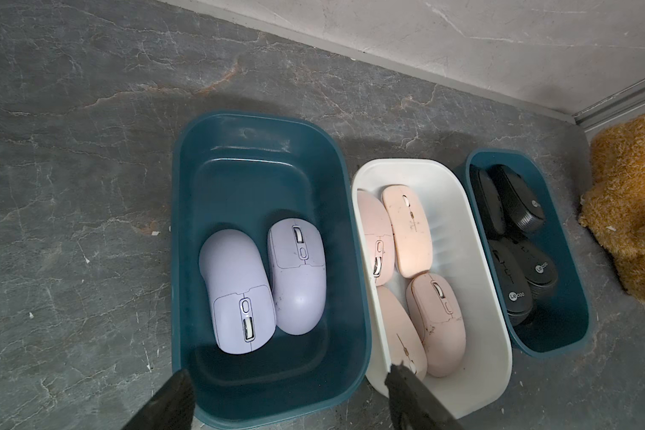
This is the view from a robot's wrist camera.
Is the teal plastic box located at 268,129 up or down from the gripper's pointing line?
Up.
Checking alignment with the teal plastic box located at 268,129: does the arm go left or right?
Left.
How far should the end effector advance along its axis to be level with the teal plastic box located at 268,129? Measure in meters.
About 0.242 meters.
